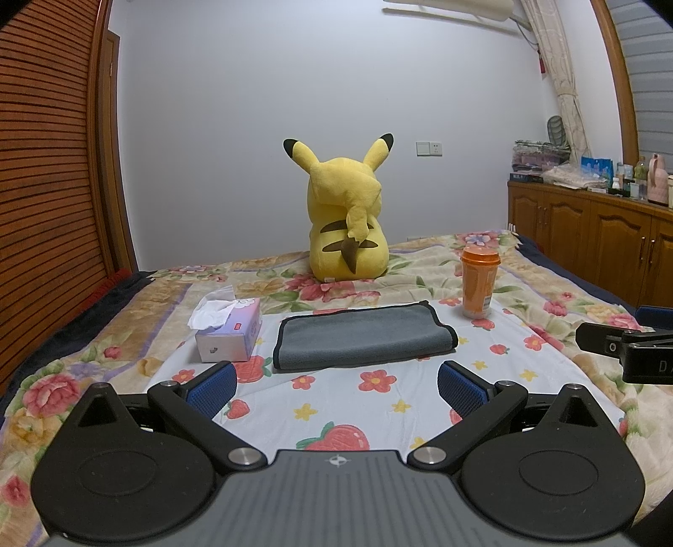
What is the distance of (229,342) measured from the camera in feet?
1.613

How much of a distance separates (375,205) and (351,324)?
0.471 m

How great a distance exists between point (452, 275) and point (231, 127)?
1.507 meters

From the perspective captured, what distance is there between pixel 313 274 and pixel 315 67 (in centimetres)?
137.3

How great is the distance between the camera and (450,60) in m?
1.525

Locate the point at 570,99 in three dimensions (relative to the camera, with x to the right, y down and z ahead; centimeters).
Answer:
(140.2, -116.9, 123.3)

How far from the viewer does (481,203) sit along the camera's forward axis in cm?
188.5

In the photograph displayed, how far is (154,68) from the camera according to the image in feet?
4.420

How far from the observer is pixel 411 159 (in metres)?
1.759

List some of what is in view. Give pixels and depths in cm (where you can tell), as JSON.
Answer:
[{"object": "tissue box", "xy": [229, 333], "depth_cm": 48.8}, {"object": "yellow plush toy", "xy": [346, 222], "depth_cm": 84.0}, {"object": "slatted wardrobe", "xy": [45, 169]}]

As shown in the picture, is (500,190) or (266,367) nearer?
(266,367)

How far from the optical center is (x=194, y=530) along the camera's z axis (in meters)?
0.036

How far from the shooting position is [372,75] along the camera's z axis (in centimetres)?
154.9

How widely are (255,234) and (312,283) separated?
3.494ft

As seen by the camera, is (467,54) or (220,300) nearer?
(220,300)

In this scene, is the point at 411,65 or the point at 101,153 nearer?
the point at 101,153

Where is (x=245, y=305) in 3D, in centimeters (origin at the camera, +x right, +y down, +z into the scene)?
(-18.3, 2.7, 58.5)

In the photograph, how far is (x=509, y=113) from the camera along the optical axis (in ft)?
5.427
